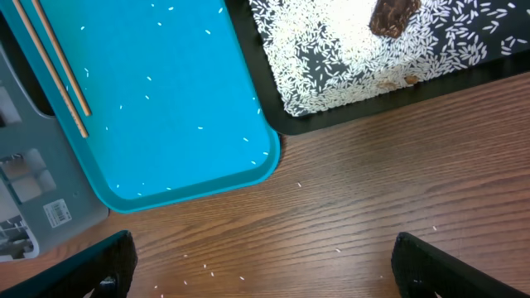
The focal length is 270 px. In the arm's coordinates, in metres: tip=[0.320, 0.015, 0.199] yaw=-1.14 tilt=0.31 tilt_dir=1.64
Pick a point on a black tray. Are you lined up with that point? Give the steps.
Black tray: at (512, 65)
Spot straight below the gripper: (318, 126)
Error right in the image ~ 0.147 m
Error up in the image ~ 0.059 m
Image right, in the arm's axes = (cos(yaw), sin(yaw)) = (cos(-1.14), sin(-1.14)) = (0.418, -0.909)
Image up, in the arm's axes = (-sin(yaw), cos(yaw)) = (0.909, 0.418)
Move = error right * image right + error up * image up = 0.147 * (0.418, -0.909) + 0.059 * (0.909, 0.418) = (0.115, -0.109) m
New position = tip + move = (0.320, 0.015) + (0.115, -0.109) = (0.435, -0.094) m
Distance to move = sqrt(0.115**2 + (-0.109)**2) = 0.158 m
Lined up (within 0.02 m)? 0.158 >= 0.02, so no
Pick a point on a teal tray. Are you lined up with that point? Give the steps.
Teal tray: at (180, 144)
Spot straight below the gripper: (318, 126)
Error right in the image ~ -0.170 m
Error up in the image ~ -0.041 m
Image right, in the arm's axes = (cos(yaw), sin(yaw)) = (cos(-1.14), sin(-1.14)) = (0.418, -0.909)
Image up, in the arm's axes = (-sin(yaw), cos(yaw)) = (0.909, 0.418)
Move = error right * image right + error up * image up = -0.170 * (0.418, -0.909) + (-0.041) * (0.909, 0.418) = (-0.108, 0.137) m
New position = tip + move = (0.320, 0.015) + (-0.108, 0.137) = (0.212, 0.152) m
Distance to move = sqrt((-0.108)**2 + 0.137**2) = 0.174 m
Lined up (within 0.02 m)? 0.174 >= 0.02, so no
